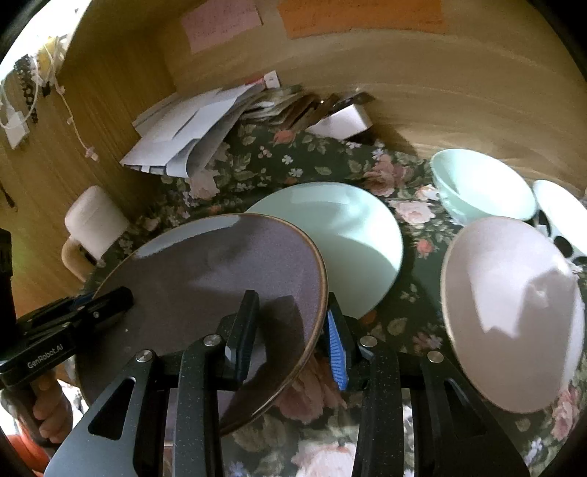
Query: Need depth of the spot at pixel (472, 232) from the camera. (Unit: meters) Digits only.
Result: 0.134
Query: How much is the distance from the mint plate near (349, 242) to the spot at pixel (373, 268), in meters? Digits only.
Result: 0.042
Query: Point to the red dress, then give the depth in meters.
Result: can't see any red dress
